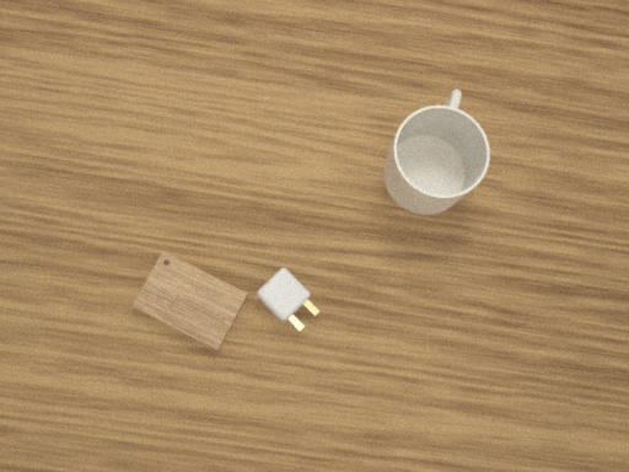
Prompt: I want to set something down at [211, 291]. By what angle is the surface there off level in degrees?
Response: 0

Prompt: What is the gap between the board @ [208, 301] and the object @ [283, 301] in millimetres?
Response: 10

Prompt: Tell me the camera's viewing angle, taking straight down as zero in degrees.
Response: 12

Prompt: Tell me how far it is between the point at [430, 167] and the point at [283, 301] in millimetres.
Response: 220

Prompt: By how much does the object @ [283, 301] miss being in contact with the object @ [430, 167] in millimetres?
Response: 139

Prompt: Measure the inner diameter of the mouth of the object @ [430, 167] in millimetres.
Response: 91

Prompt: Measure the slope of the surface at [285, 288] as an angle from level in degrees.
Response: 0

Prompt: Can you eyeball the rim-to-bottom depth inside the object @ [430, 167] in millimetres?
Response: 72

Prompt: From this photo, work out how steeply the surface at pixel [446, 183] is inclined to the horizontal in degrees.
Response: 0

